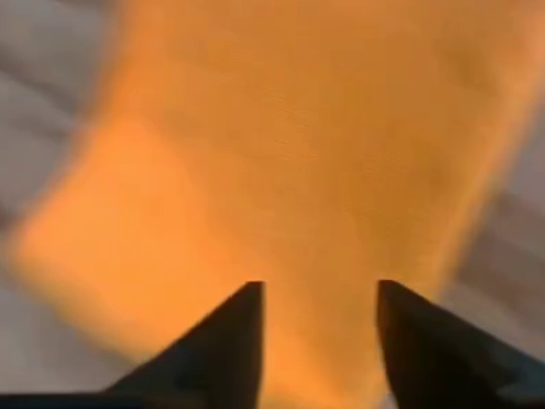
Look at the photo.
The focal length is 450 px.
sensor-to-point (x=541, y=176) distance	15.1 cm
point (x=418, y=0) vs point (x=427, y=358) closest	point (x=427, y=358)
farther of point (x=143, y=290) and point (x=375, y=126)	point (x=143, y=290)
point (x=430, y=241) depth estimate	16.2 cm
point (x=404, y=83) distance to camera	16.5 cm
